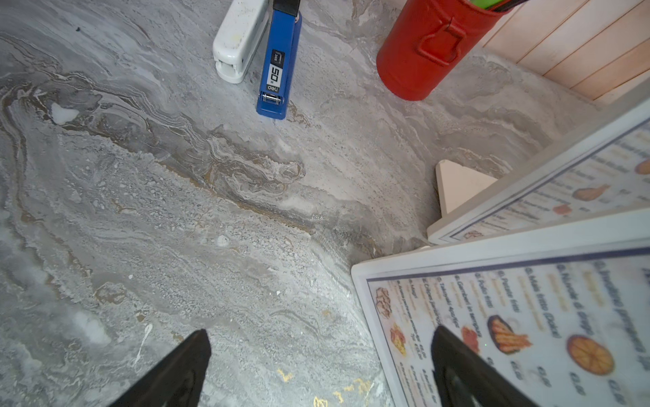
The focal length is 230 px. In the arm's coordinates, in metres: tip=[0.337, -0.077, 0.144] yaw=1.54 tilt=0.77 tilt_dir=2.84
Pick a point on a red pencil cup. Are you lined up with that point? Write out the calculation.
Red pencil cup: at (438, 28)
Spot straight below the gripper: (284, 302)
Error right in the picture ≈ 0.130 m
Error up in the picture ≈ 0.240 m
Picture right, in the arm's axes = (cos(yaw), sin(yaw)) = (cos(1.54), sin(1.54)) = (0.031, 1.000)
Picture up, in the arm's axes = (-sin(yaw), cos(yaw)) = (-1.000, 0.031)
Move = error right × picture right + error up × picture up = 0.130 × (0.031, 1.000) + 0.240 × (-1.000, 0.031) = (-0.236, 0.137) m
New position = tip + move = (0.337, -0.077) + (-0.236, 0.137) = (0.101, 0.060) m
Length of the move = √((-0.236)² + 0.137²) = 0.273 m
Lined up (within 0.02 m)? 0.273 ≥ 0.02, so no
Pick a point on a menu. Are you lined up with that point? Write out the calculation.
Menu: at (554, 318)
Spot straight below the gripper: (284, 302)
Error right in the picture ≈ 0.115 m
Error up in the picture ≈ 0.004 m
Picture right, in the arm's axes = (cos(yaw), sin(yaw)) = (cos(1.54), sin(1.54)) = (0.031, 1.000)
Picture up, in the arm's axes = (-sin(yaw), cos(yaw)) = (-1.000, 0.031)
Move = error right × picture right + error up × picture up = 0.115 × (0.031, 1.000) + 0.004 × (-1.000, 0.031) = (0.000, 0.115) m
New position = tip + move = (0.337, -0.077) + (0.000, 0.115) = (0.337, 0.038) m
Length of the move = √(0.000² + 0.115²) = 0.115 m
Lined up (within 0.02 m)? 0.115 ≥ 0.02, so no
